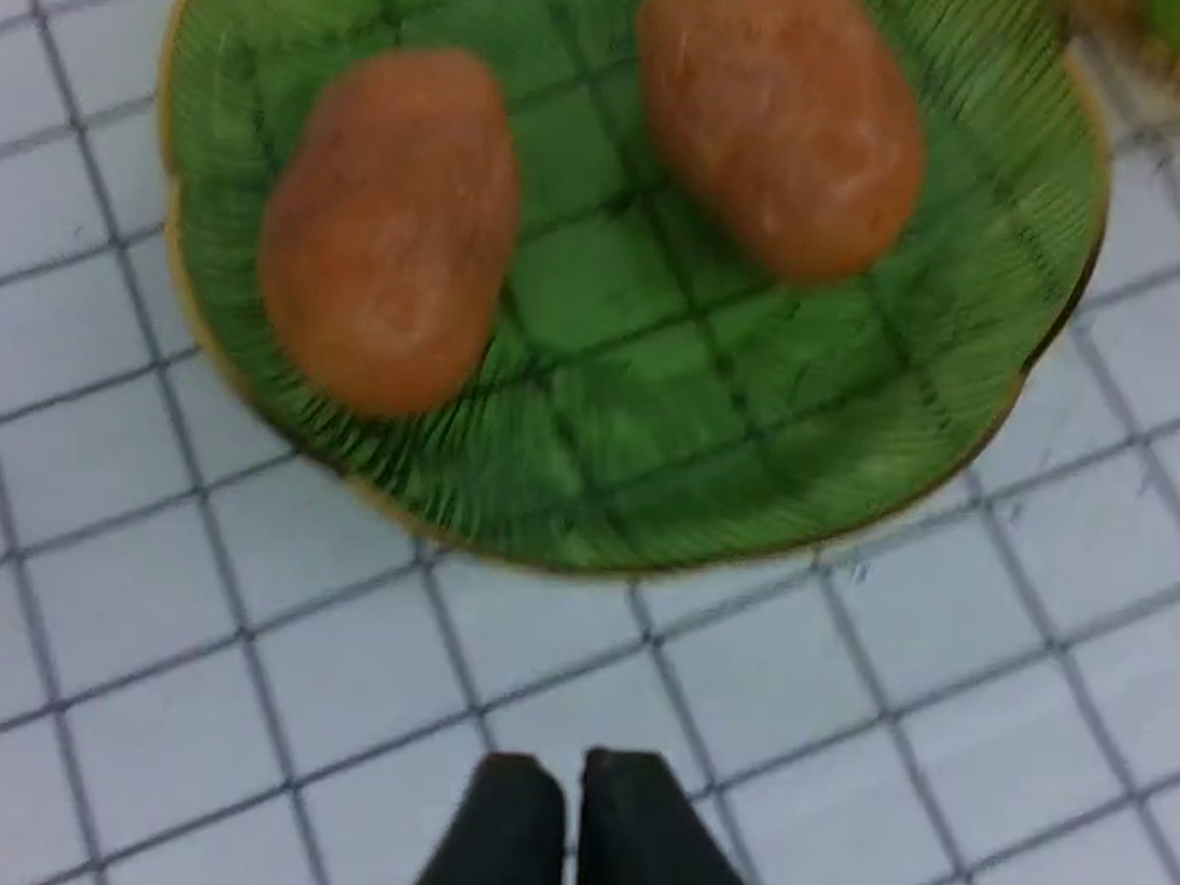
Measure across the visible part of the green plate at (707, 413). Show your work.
Actual span ≈ 24.4 cm
Edge pixels: (173, 204), (1106, 204)
Apparent span = 1106 - 173 = 933 px
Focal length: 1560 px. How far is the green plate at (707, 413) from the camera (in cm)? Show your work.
Depth = focal length × actual span / apparent span = 1560 × 24.4 / 933 = 40.8 cm
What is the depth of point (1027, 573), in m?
0.412
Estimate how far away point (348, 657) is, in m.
0.390
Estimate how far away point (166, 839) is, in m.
0.369
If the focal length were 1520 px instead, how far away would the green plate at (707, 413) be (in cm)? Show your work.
Depth = focal length × actual span / apparent span = 1520 × 24.4 / 933 = 39.8 cm
